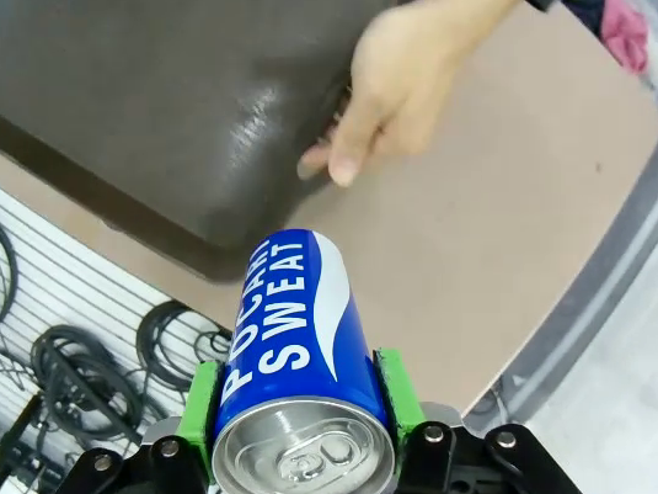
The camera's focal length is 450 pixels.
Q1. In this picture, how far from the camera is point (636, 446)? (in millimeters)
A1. Around 1136 millimeters.

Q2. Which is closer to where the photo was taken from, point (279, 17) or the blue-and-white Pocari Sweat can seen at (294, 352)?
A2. Going with the blue-and-white Pocari Sweat can seen at (294, 352).

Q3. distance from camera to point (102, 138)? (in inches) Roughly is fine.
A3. About 12 inches.

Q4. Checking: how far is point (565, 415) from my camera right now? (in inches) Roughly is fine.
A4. Point (565, 415) sits about 59 inches away.

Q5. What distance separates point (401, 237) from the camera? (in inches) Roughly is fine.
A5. I'd say 21 inches.

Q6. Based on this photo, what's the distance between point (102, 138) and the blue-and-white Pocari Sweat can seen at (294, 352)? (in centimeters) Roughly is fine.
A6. I get 27 centimeters.

